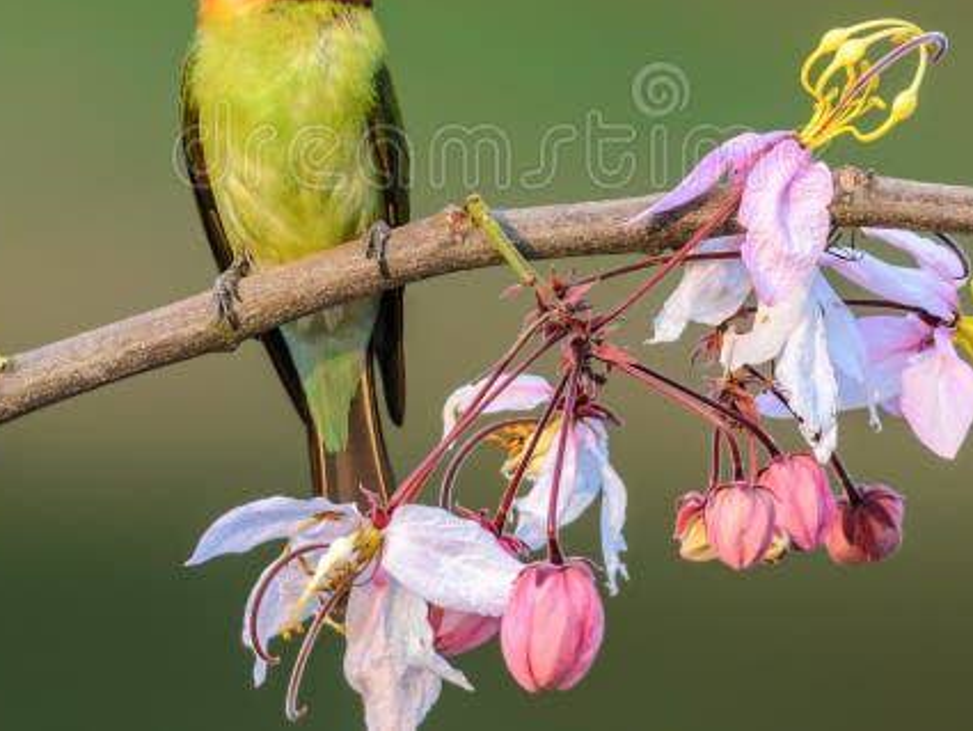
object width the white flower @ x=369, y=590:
80 mm
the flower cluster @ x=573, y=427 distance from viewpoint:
808 mm
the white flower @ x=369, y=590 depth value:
825 mm
